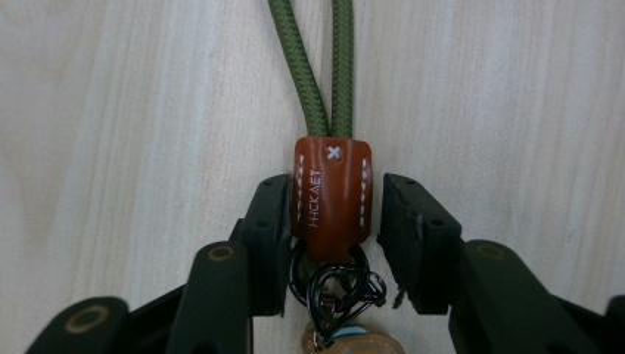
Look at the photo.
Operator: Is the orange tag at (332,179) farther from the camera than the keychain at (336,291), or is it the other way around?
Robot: Checking the orange tag at (332,179) against the keychain at (336,291), the farther from the camera turns out to be the keychain.
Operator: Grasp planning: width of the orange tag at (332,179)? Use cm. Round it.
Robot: The estimated width of the orange tag at (332,179) is 2 cm.
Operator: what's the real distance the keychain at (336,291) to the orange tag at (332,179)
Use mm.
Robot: Measured point to point, the keychain at (336,291) and the orange tag at (332,179) are 44 mm apart.
